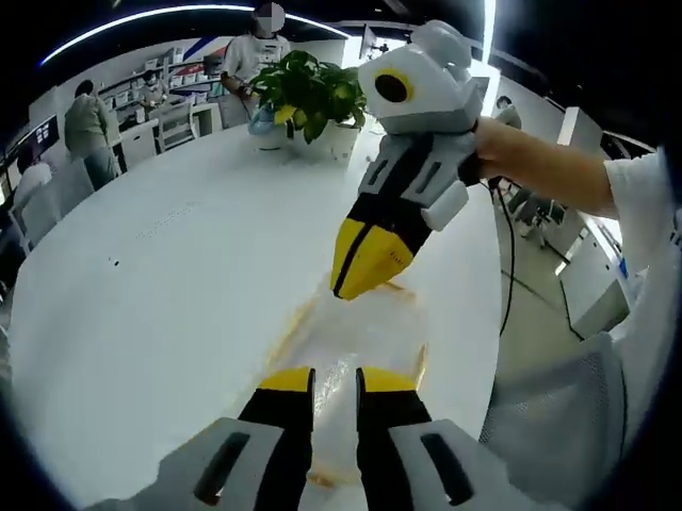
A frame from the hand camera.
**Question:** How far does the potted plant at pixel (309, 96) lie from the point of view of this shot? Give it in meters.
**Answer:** 0.428m.

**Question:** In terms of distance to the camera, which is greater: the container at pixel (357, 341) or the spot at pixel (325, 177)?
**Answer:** The spot at pixel (325, 177).

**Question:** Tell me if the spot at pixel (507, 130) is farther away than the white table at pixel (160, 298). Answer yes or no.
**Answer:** No.

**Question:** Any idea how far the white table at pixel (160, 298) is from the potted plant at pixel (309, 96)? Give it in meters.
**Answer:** 0.518m.

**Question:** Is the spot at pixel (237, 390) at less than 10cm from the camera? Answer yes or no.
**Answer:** No.

